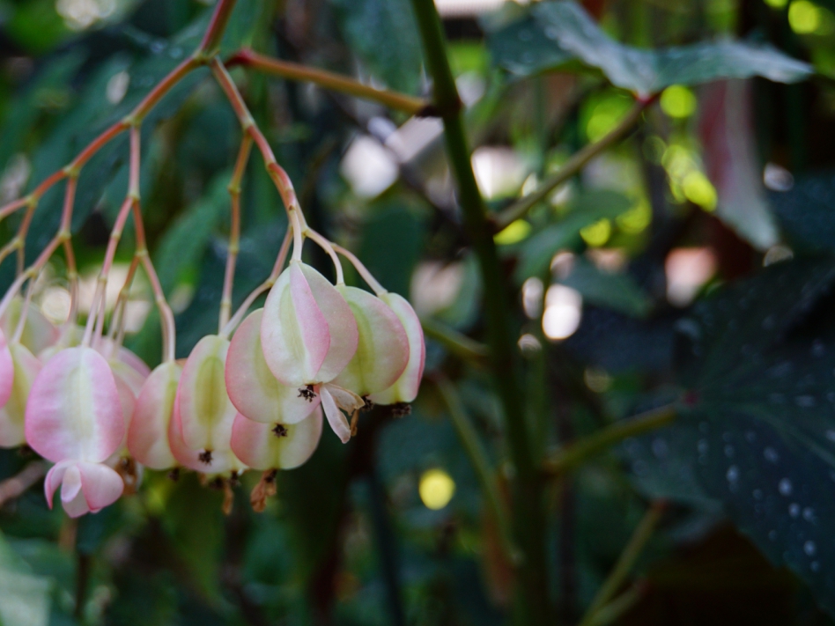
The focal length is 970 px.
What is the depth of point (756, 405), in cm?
28.7
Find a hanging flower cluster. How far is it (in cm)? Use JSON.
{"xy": [170, 399], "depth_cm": 21.1}
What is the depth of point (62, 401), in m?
0.199
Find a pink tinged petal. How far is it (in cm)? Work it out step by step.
Position in the image: (294, 329)
Opposite edges: (290, 265), (297, 386)
Size in pixels = √((297 - 290)² + (386 - 265)²) = 121 px
True size ≈ 2.3 cm
Distance from the camera = focal length × true size / size in pixels = 970 × 2.3 / 121 = 18.4 cm
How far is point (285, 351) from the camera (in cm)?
18.2
